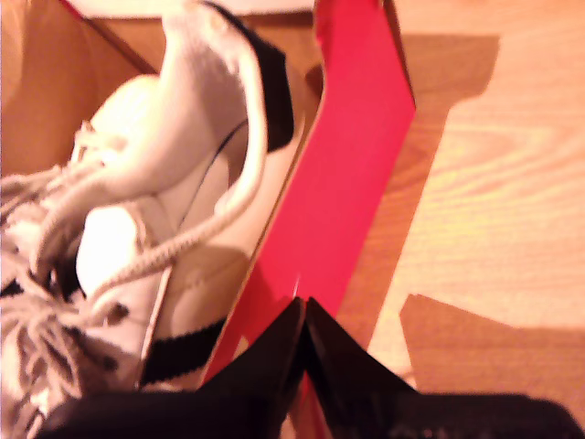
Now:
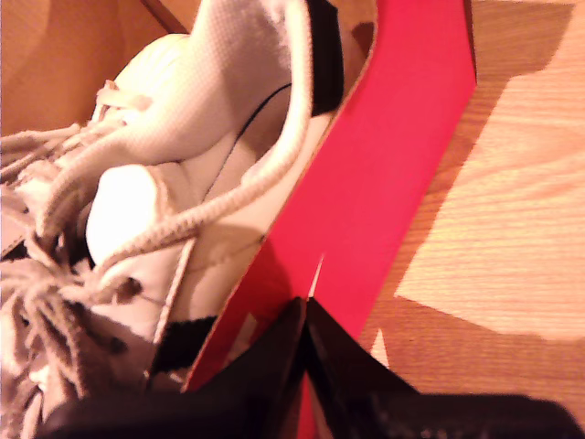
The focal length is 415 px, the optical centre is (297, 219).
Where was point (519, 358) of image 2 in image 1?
[447, 332]
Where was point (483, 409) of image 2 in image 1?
on the gripper
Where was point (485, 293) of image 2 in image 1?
[419, 278]
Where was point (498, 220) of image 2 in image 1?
[430, 215]
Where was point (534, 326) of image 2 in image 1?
[459, 303]
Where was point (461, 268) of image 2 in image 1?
[399, 258]
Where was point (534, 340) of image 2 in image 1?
[459, 315]
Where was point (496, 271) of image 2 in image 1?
[428, 258]
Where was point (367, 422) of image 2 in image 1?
on the gripper
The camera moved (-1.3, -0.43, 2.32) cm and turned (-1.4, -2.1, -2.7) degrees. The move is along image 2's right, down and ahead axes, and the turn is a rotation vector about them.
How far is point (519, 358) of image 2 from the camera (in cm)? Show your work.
Match in image 1: (447, 332)
Lens distortion: small
Corrected for the turn = (447, 332) rotated by (1.4, 2.1, 2.7) degrees = (458, 330)
Parallax in x = 458 - 519 = -61 px
Pixels from centre = 458 - 297 = 161 px
Depth = (focal length · move right - pixels from centre · move ahead) / parallax = (415 · (-1.3) - 161 · 2.32) / (-61) = (-539.5 - 373.52) / (-61) = -913.02 / (-61) = 15.0 cm
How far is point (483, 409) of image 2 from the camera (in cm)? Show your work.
Match in image 1: it moves with the camera, so can't triangulate
Estimated depth ≈ 5.5 cm
